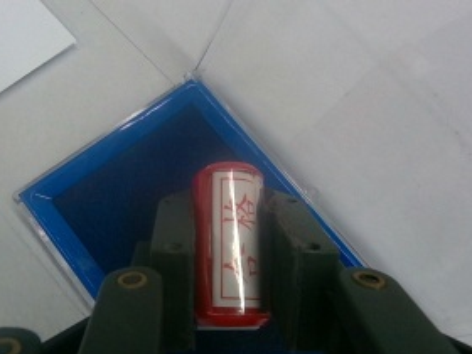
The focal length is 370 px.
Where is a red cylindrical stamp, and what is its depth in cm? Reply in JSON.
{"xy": [228, 181], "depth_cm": 9.3}
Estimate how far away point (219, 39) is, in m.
0.175
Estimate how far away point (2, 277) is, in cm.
13.7
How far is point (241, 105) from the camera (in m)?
0.166
